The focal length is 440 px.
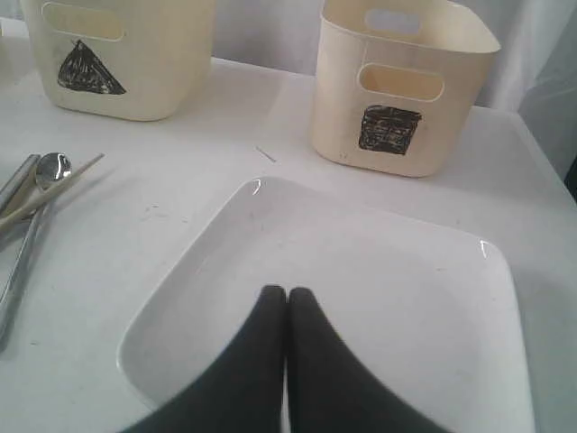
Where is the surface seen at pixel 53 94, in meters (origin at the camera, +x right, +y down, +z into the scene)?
(-0.271, -0.120, 0.520)

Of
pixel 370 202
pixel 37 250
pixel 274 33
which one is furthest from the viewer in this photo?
pixel 274 33

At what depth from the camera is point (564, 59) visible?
681 millimetres

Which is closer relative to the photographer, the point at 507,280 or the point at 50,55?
the point at 507,280

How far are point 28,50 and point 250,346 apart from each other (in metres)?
0.752

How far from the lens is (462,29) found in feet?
1.830

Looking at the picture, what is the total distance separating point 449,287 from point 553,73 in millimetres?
509

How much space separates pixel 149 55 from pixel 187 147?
105mm

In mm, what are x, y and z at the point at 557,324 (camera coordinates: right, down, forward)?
(209, 98, 346)

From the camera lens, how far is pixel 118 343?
0.292 m

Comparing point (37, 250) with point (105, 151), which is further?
point (105, 151)

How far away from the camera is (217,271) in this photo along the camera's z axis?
35.3cm

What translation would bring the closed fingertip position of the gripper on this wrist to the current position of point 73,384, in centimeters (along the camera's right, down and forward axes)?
(-12.7, 8.0, 14.7)

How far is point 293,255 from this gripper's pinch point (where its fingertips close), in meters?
0.256

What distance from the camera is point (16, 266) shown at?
328 millimetres

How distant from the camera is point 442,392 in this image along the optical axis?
0.287 metres

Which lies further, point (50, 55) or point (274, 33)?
point (274, 33)

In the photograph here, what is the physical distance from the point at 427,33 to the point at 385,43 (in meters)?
0.261

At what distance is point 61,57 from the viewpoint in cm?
48.4

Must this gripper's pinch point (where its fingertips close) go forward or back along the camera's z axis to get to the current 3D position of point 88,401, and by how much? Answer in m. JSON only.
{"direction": "forward", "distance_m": 0.140}

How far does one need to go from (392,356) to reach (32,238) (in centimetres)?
29.0

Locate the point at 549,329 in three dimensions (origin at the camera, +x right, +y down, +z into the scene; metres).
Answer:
(0.199, 0.100, 0.340)

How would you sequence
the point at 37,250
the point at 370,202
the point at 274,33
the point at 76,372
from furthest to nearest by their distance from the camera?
the point at 274,33
the point at 370,202
the point at 37,250
the point at 76,372

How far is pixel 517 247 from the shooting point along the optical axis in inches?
16.51

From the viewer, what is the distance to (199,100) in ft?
2.017

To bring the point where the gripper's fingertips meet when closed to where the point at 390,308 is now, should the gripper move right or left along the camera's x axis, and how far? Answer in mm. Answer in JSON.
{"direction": "right", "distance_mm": 79}

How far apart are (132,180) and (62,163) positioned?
0.064 m
